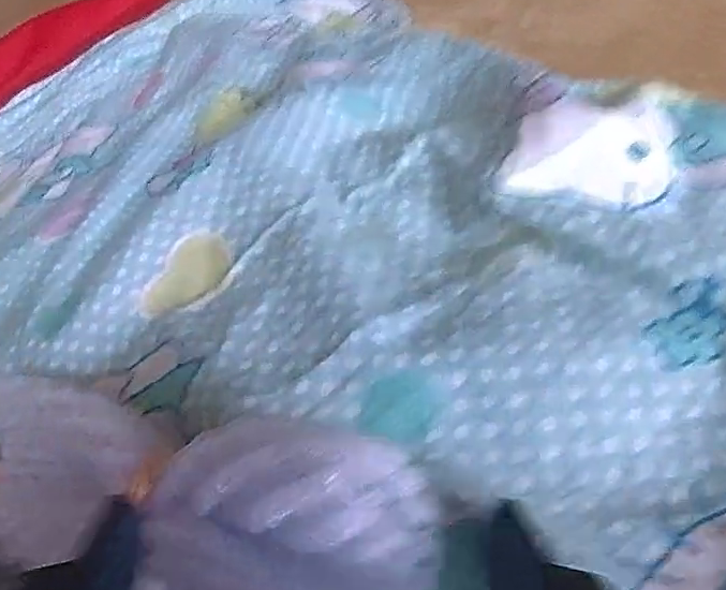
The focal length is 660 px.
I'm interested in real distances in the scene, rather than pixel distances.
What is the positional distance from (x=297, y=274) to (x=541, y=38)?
0.25 meters

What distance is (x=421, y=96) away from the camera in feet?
0.86

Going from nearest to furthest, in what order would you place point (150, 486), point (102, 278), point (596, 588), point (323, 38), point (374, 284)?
point (596, 588), point (150, 486), point (374, 284), point (102, 278), point (323, 38)

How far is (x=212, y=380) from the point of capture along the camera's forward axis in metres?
0.18

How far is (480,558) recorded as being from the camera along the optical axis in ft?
0.41

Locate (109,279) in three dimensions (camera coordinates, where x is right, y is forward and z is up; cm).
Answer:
(-9.0, 22.2, 0.6)

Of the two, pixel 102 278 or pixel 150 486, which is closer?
pixel 150 486

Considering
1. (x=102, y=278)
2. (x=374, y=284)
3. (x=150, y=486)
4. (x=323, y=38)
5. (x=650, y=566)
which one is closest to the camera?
(x=650, y=566)

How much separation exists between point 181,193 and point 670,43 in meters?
0.27

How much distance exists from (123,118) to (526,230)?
0.931 feet

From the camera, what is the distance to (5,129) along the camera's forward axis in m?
0.41

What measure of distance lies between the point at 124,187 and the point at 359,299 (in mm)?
153

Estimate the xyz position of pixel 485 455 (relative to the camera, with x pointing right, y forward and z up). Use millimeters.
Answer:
(27, 142, -35)

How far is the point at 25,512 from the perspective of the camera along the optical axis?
6.18 inches

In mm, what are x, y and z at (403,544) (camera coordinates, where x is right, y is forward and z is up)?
(7, 106, -42)

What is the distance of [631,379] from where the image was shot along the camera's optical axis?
0.14m

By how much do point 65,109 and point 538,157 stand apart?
34.4 cm

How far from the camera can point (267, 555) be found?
4.36 inches

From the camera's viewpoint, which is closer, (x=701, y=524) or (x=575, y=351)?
(x=701, y=524)

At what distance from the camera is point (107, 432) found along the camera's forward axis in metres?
0.15

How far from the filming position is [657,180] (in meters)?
0.19

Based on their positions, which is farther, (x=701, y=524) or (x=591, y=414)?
(x=591, y=414)

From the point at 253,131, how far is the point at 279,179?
0.03 m
